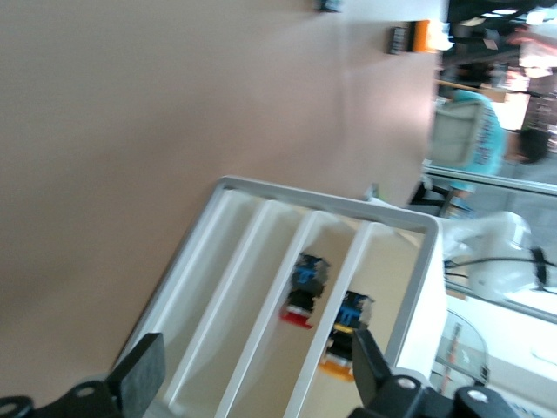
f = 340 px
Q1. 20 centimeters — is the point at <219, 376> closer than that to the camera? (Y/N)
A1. N.

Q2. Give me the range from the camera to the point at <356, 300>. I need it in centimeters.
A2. 32.4 centimeters.

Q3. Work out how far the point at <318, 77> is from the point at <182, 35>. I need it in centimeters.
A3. 30.4 centimeters.

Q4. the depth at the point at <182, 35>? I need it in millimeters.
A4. 367 millimeters.

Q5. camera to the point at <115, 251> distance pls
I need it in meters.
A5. 0.366 meters.

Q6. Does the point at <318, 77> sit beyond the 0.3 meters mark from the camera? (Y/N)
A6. Y.

